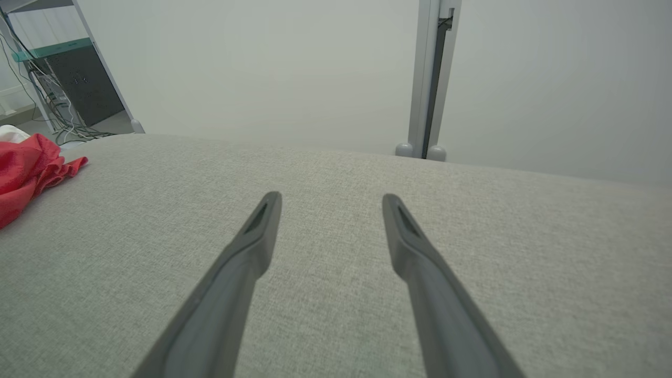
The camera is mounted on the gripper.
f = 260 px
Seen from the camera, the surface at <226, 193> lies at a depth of 25.8 cm.
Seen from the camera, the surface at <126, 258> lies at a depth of 19.5 cm.
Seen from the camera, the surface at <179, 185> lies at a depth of 28.0 cm.
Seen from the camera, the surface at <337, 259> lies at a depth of 17.8 cm.
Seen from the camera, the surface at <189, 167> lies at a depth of 31.9 cm.
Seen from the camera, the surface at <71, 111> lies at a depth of 153.6 cm.
